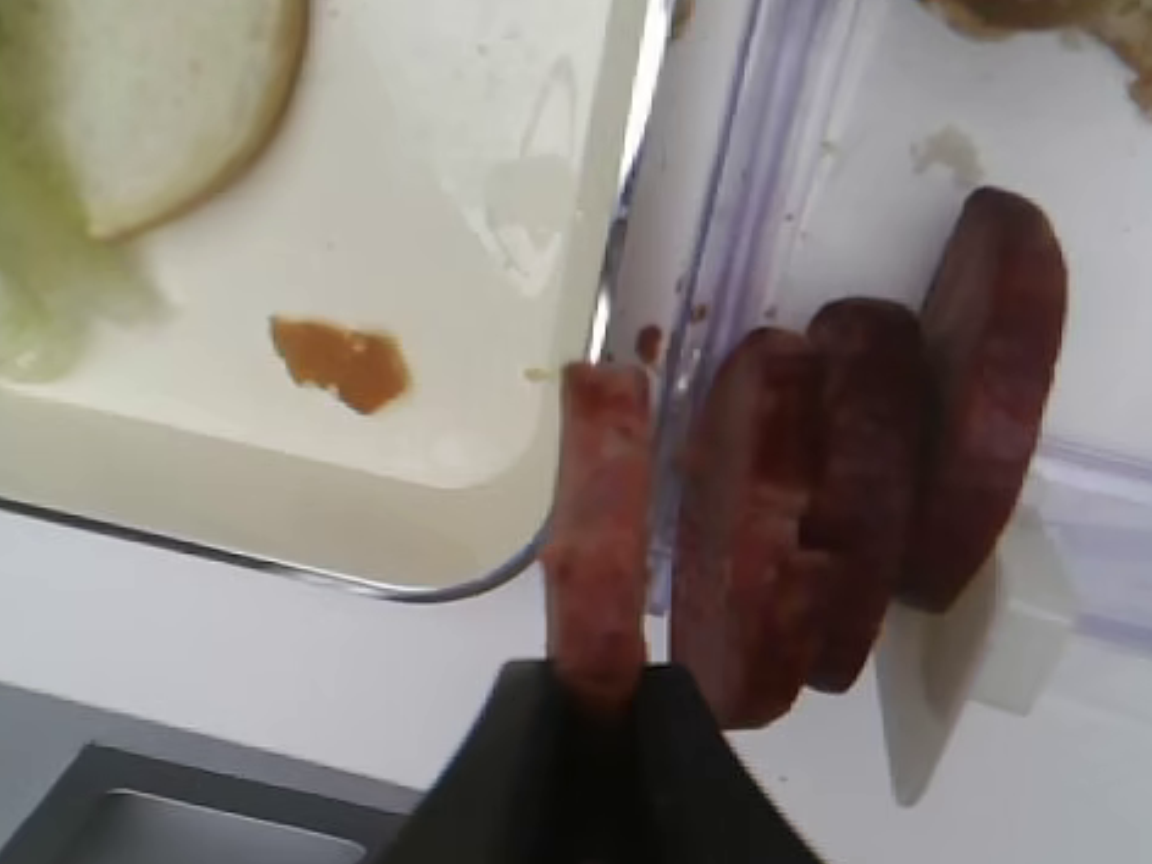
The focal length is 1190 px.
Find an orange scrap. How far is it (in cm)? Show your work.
Location: (338, 360)
Edges: (276, 353), (410, 381)
Size in the image = √((410 - 276)² + (381 - 353)²) = 137 px
Real size ≈ 2.5 cm
Depth = focal length × real size / size in the image = 1190 × 2.5 / 137 = 21.7 cm
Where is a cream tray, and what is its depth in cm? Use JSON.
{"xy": [474, 101], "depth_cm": 19.2}
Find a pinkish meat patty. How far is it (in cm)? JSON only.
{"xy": [606, 525], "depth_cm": 11.6}
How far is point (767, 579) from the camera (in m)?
0.154
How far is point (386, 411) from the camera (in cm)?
21.5
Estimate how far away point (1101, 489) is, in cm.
20.4
